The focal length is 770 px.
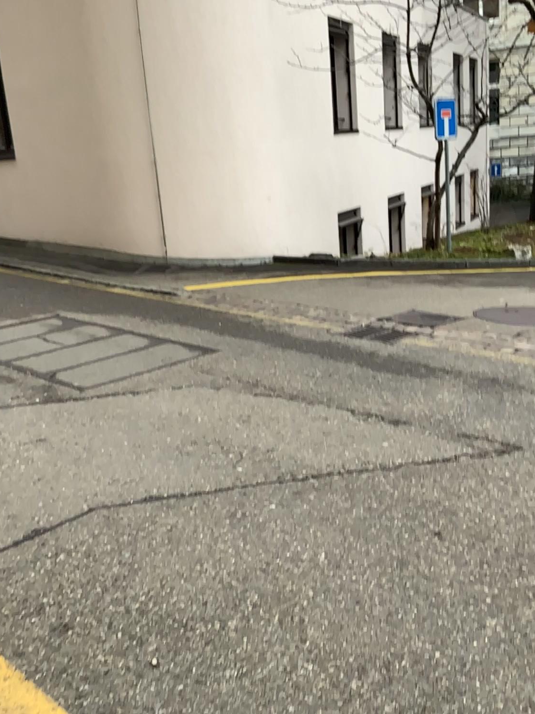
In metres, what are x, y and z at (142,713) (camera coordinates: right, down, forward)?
(-0.34, 0.97, 2.11)

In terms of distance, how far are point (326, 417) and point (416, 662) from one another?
6.64 ft

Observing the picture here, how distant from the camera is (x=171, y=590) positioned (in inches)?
105

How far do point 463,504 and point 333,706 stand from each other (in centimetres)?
131

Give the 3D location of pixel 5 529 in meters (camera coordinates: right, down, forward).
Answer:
(-1.06, 0.70, 3.16)

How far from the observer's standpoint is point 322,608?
2.53m

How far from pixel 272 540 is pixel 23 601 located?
3.00 ft

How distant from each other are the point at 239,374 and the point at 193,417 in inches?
29.6

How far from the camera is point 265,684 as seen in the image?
219 centimetres

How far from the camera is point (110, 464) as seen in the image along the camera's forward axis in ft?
12.2

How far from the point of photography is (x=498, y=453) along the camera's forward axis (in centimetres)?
366

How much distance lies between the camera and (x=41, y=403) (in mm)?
4608

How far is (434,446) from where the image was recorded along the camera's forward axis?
3776 millimetres

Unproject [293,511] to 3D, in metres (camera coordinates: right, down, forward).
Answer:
(0.11, 0.64, 3.19)

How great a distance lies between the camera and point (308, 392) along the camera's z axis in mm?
4582

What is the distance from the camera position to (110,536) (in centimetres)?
305
